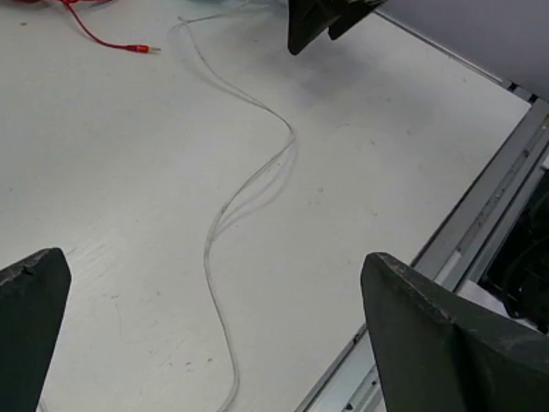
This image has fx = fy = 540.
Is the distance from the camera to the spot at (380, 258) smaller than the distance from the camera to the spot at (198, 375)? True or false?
true

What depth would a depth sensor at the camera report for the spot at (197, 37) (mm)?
633

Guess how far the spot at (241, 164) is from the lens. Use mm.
522

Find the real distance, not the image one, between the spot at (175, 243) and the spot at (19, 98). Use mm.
223

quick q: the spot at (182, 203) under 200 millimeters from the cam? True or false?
false

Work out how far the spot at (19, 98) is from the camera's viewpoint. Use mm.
508

